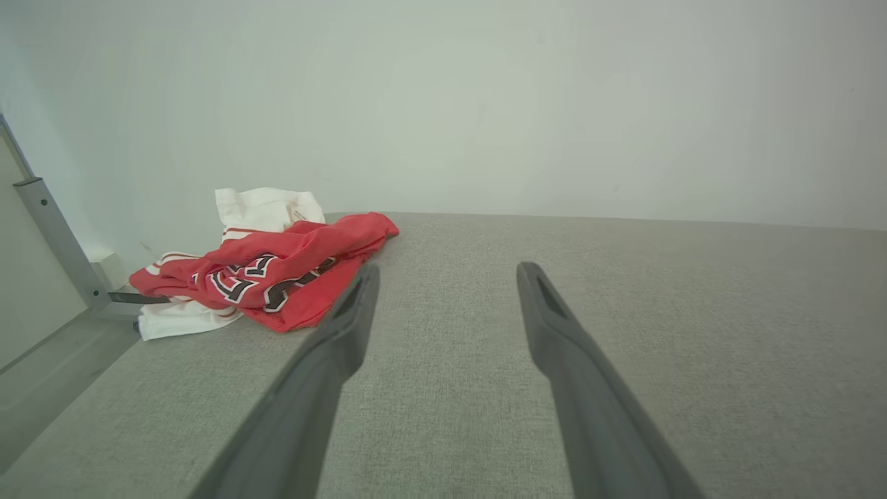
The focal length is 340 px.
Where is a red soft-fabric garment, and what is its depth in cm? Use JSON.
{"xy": [278, 274], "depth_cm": 27.0}
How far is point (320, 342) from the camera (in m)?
0.08
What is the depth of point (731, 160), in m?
0.60
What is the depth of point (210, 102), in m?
0.62
